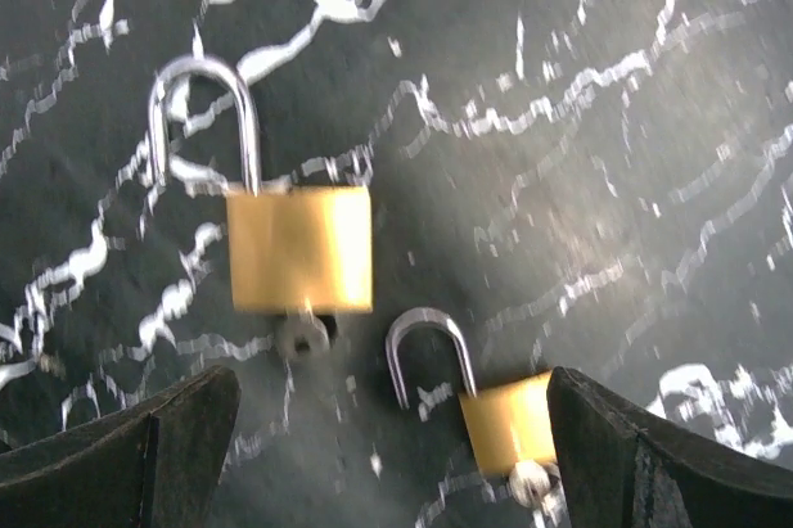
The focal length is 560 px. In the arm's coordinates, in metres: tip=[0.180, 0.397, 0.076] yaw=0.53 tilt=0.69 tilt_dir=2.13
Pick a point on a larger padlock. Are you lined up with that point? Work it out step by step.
Larger padlock: pixel (300, 247)
Spot straight below the gripper: (399, 333)
Error right in the image ≈ -0.031 m
Error up in the image ≈ 0.033 m
Image right, in the arm's axes = (cos(yaw), sin(yaw)) = (cos(0.53), sin(0.53)) = (0.863, 0.506)
Image up, in the arm's axes = (-sin(yaw), cos(yaw)) = (-0.506, 0.863)
Move = error right · image right + error up · image up = -0.031 · (0.863, 0.506) + 0.033 · (-0.506, 0.863) = (-0.043, 0.013) m
Goal = tip + move = (0.180, 0.397) + (-0.043, 0.013) = (0.137, 0.410) m
Distance to move = √((-0.043)² + 0.013²) = 0.045 m
Lined up (within 0.02 m)? 0.045 ≥ 0.02, so no
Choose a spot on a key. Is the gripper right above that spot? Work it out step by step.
Key: pixel (303, 334)
Spot straight below the gripper: (399, 333)
Error right in the image ≈ -0.036 m
Error up in the image ≈ 0.000 m
Image right, in the arm's axes = (cos(yaw), sin(yaw)) = (cos(0.53), sin(0.53)) = (0.863, 0.506)
Image up, in the arm's axes = (-sin(yaw), cos(yaw)) = (-0.506, 0.863)
Move = error right · image right + error up · image up = -0.036 · (0.863, 0.506) + 0.000 · (-0.506, 0.863) = (-0.031, -0.018) m
Goal = tip + move = (0.180, 0.397) + (-0.031, -0.018) = (0.149, 0.379) m
Distance to move = √((-0.031)² + (-0.018)²) = 0.036 m
Lined up (within 0.02 m)? 0.036 ≥ 0.02, so no
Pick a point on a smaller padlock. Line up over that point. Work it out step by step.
Smaller padlock: pixel (505, 422)
Spot straight below the gripper: (399, 333)
Error right in the image ≈ 0.038 m
Error up in the image ≈ -0.030 m
Image right, in the arm's axes = (cos(yaw), sin(yaw)) = (cos(0.53), sin(0.53)) = (0.863, 0.506)
Image up, in the arm's axes = (-sin(yaw), cos(yaw)) = (-0.506, 0.863)
Move = error right · image right + error up · image up = 0.038 · (0.863, 0.506) + (-0.030) · (-0.506, 0.863) = (0.048, -0.007) m
Goal = tip + move = (0.180, 0.397) + (0.048, -0.007) = (0.228, 0.390) m
Distance to move = √(0.048² + (-0.007)²) = 0.049 m
Lined up to begin with (within 0.02 m)? 0.049 ≥ 0.02, so no
